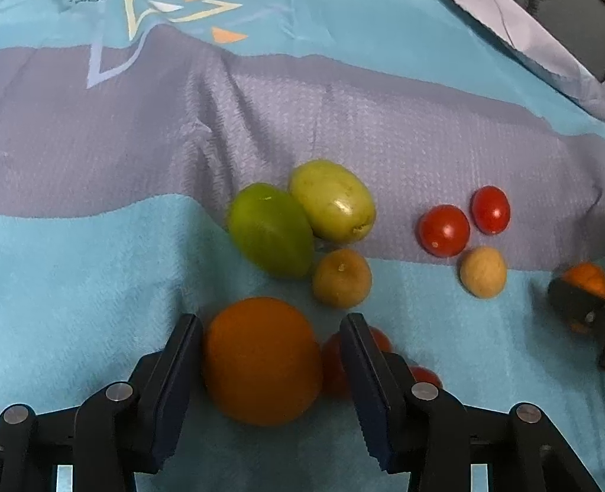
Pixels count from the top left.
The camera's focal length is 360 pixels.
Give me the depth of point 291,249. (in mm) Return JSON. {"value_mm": 150}
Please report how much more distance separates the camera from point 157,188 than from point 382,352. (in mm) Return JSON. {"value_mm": 49}
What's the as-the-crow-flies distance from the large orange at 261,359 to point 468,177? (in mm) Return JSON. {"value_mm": 183}
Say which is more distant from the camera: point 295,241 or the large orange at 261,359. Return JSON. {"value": "point 295,241"}
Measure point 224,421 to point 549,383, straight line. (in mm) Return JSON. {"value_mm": 175}
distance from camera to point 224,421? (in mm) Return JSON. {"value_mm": 120}
